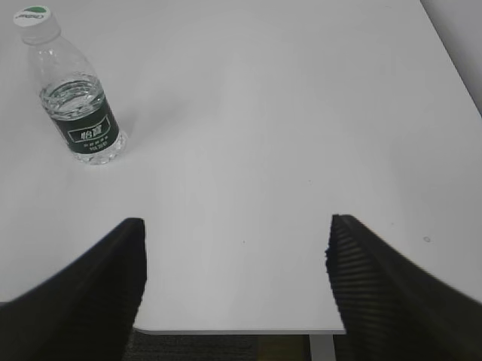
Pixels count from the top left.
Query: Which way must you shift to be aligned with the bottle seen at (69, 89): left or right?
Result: left
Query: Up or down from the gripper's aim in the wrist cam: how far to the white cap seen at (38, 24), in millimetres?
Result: 54 up
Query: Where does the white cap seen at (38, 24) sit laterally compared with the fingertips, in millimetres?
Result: 160 to the left
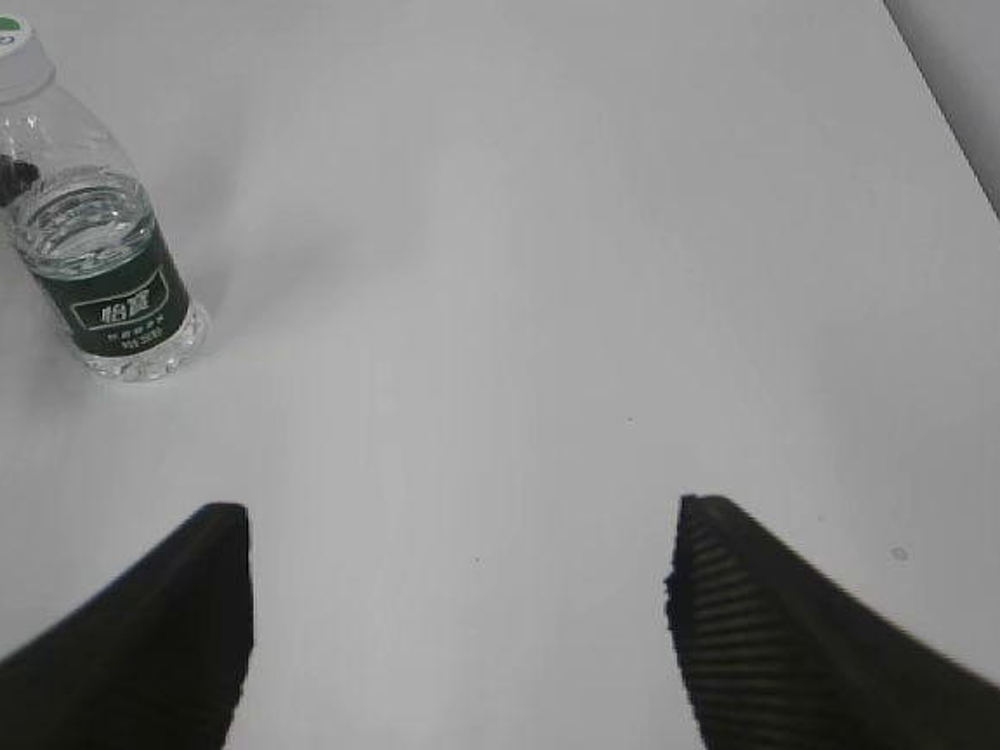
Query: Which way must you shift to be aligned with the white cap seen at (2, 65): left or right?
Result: left
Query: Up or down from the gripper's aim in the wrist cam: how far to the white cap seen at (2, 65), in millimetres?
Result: 51 up
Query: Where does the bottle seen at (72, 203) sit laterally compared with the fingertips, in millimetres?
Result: 157 to the left
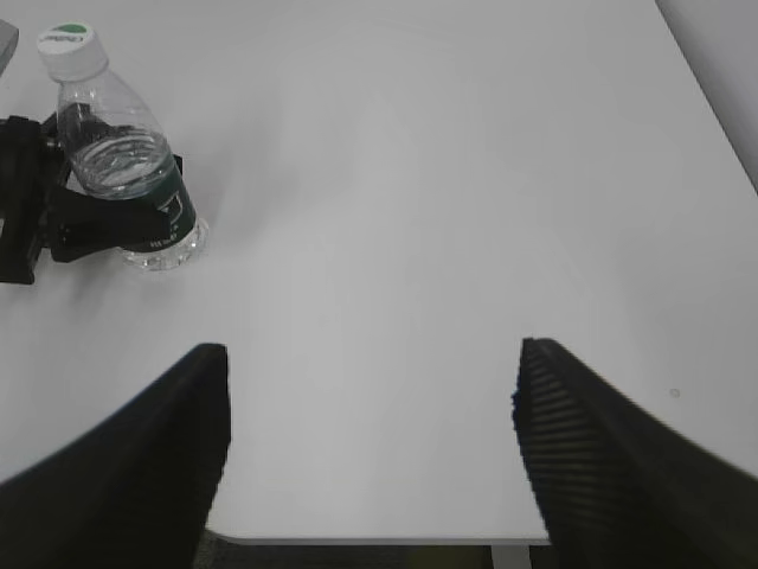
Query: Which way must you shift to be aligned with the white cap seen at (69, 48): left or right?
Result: left
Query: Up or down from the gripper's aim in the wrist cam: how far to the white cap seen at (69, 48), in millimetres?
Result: 48 up
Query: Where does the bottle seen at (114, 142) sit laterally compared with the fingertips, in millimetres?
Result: 154 to the left
